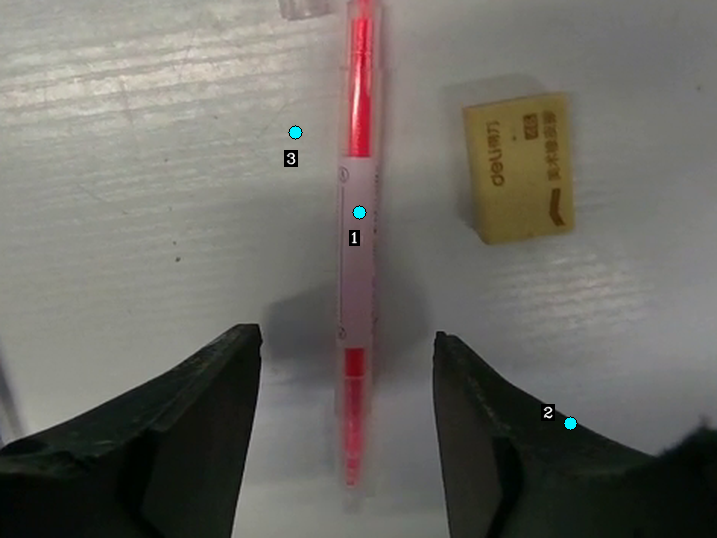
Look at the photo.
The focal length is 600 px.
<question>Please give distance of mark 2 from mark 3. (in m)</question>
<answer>around 0.093 metres</answer>
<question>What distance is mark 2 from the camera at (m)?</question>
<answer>around 0.087 metres</answer>
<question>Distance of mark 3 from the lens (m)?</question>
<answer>around 0.145 metres</answer>
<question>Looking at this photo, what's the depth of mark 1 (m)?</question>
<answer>around 0.148 metres</answer>
